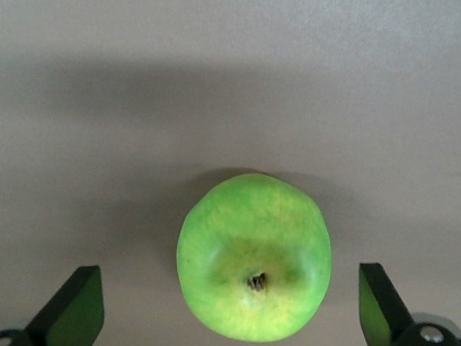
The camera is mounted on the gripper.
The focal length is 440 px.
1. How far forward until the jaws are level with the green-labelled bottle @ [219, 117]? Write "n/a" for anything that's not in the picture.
n/a
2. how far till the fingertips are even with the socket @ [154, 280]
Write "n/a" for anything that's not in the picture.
n/a
